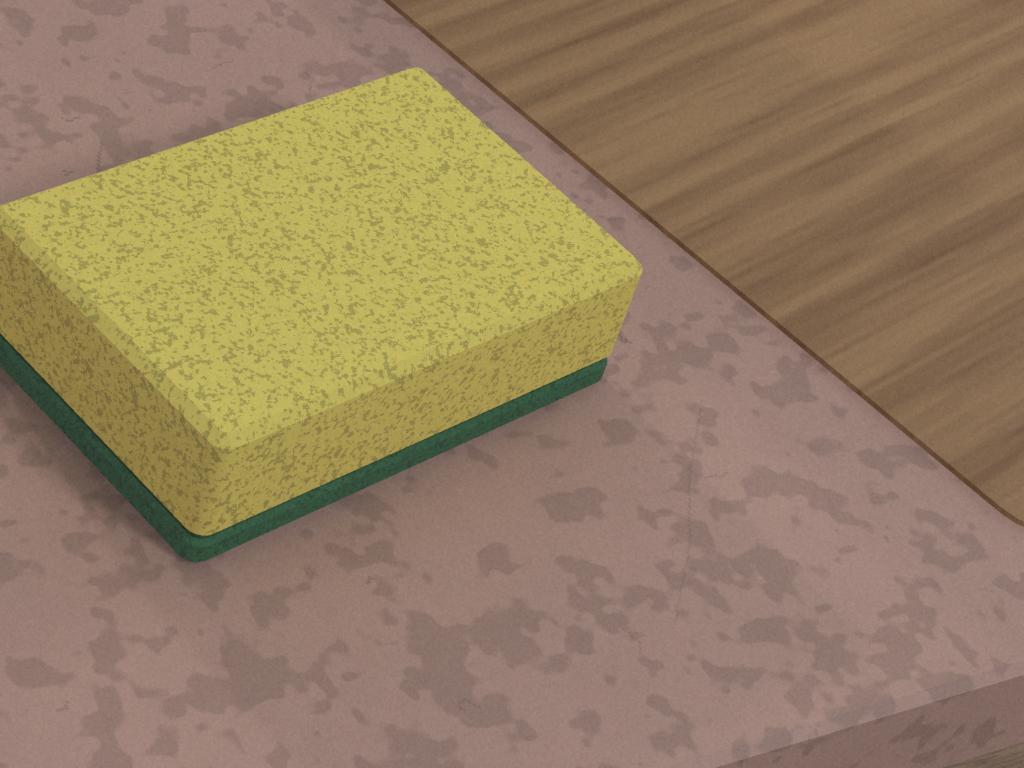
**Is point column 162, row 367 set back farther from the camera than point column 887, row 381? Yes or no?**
No.

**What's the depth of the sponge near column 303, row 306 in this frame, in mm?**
522 mm.

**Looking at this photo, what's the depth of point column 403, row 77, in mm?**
582 mm.

